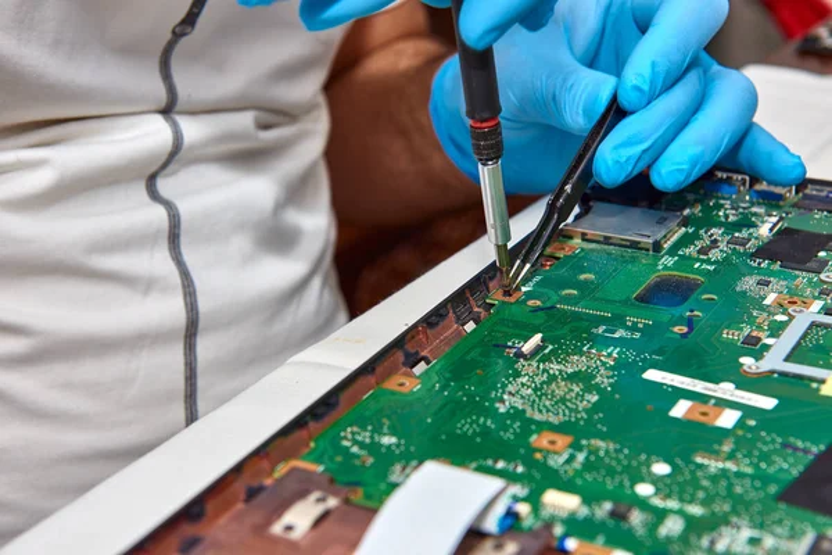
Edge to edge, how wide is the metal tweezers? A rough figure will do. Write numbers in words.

One centimetre

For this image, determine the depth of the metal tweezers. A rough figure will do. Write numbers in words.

Fifty-six centimetres

